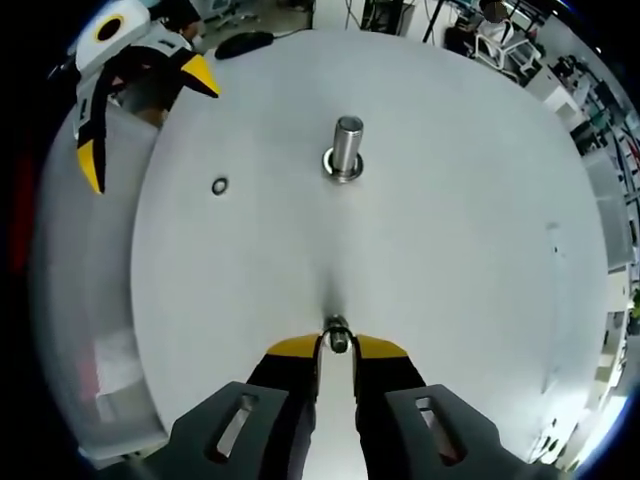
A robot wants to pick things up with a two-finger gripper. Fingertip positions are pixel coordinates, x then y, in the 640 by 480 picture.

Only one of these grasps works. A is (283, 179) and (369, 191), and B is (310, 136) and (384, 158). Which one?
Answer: B

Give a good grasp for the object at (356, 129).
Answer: [[320, 146], [371, 155]]

